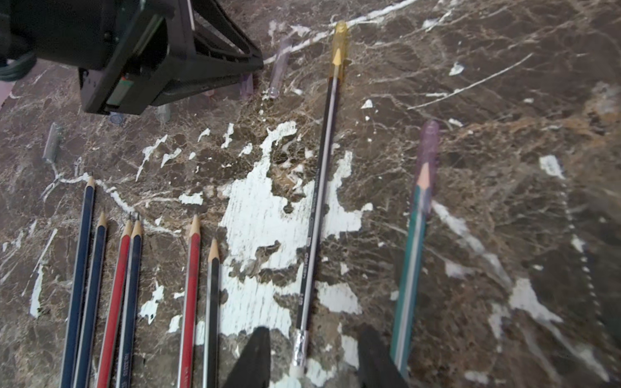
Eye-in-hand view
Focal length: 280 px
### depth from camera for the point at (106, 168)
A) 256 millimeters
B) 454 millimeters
A) 256 millimeters

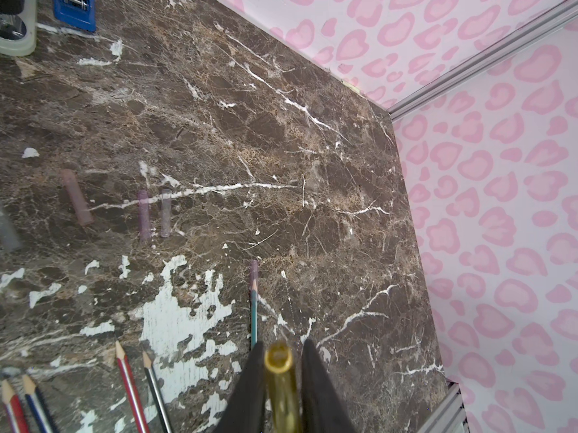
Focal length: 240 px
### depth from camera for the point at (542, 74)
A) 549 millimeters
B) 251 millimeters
A) 549 millimeters

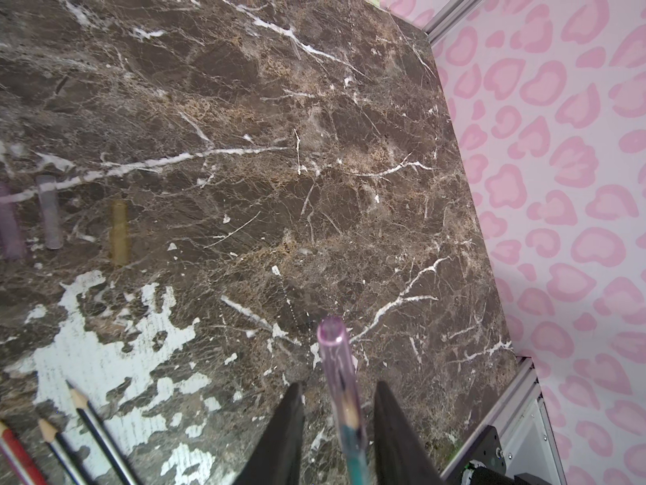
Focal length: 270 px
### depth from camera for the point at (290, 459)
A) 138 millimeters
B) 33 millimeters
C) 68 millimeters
C) 68 millimeters

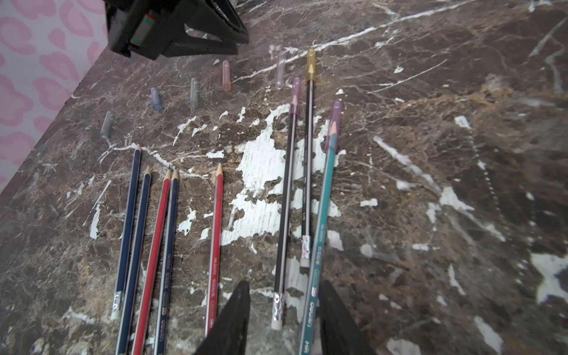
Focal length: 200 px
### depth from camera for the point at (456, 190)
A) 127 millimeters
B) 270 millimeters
A) 127 millimeters

